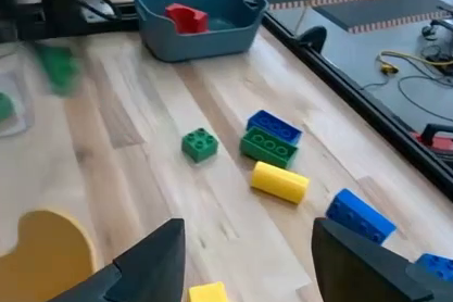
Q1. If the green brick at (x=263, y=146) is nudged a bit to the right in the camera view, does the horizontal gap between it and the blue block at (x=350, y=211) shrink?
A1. yes

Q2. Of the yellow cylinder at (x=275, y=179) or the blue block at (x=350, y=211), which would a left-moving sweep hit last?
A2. the yellow cylinder

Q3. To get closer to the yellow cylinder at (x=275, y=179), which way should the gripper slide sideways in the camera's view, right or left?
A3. right

